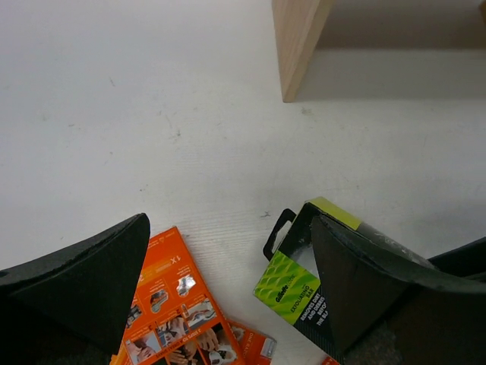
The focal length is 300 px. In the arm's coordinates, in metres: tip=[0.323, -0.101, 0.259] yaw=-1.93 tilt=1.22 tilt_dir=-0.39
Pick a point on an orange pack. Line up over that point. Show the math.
Orange pack: pixel (176, 323)
Spot straight below the gripper: (224, 262)
Offset right in the picture ≈ -0.049 m
Offset up in the picture ≈ -0.066 m
Picture right, in the arm's axes = (cos(yaw), sin(yaw)) = (cos(-1.93), sin(-1.93)) = (-0.352, -0.936)
Picture up, in the arm's axes = (-sin(yaw), cos(yaw)) = (0.936, -0.352)
Move = offset right × picture right + offset up × picture up = -0.049 × (-0.352, -0.936) + (-0.066) × (0.936, -0.352) = (-0.045, 0.069) m
Goal = tip + move = (0.323, -0.101) + (-0.045, 0.069) = (0.278, -0.032) m
Distance to move = √((-0.045)² + 0.069²) = 0.082 m
Lined up already (within 0.02 m)? 0.082 ≥ 0.02, so no
